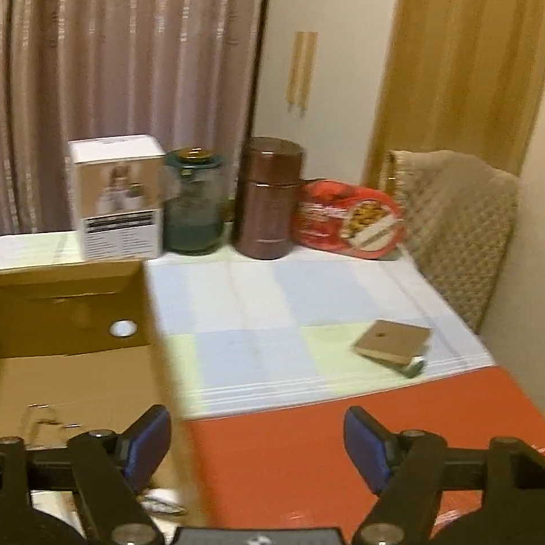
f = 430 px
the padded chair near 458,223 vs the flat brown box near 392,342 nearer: flat brown box
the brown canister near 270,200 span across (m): 0.100
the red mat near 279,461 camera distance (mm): 416
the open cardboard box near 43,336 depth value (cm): 46.2
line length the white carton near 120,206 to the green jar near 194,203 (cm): 12.1
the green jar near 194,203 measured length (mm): 181
